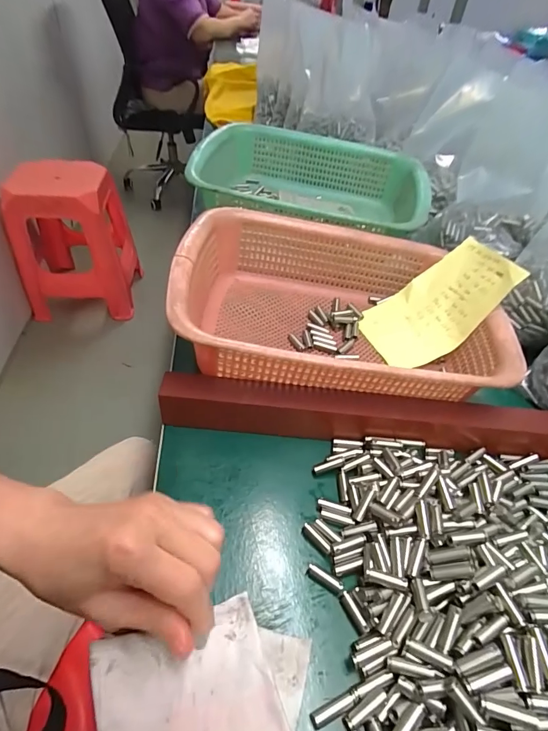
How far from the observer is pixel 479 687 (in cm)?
19.0

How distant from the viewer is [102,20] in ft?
5.074

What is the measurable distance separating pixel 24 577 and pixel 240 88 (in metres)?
1.316

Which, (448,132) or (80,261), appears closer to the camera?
(448,132)

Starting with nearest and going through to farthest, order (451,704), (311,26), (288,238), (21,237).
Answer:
(451,704)
(288,238)
(311,26)
(21,237)

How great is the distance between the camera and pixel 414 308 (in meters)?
0.441

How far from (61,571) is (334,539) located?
0.163 meters

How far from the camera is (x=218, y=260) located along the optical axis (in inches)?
17.23

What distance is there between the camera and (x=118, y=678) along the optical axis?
0.203 meters

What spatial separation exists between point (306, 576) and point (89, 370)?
1.589 meters

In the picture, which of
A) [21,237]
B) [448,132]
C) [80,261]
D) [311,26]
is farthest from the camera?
[80,261]

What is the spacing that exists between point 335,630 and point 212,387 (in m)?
0.185

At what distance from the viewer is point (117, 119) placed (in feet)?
6.591

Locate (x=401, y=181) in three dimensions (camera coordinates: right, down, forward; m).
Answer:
(0.184, -0.262, 0.579)

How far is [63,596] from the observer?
0.196 m

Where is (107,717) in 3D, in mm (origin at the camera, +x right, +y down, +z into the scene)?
(-82, 175, 190)

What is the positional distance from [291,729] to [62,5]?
2222mm

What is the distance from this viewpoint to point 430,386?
12.48 inches

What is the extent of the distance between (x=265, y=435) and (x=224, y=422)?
1.41 inches

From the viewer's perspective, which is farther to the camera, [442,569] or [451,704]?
[442,569]

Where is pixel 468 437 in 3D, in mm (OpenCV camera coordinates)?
(162, 60, 323)

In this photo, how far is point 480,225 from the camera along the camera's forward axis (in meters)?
0.471
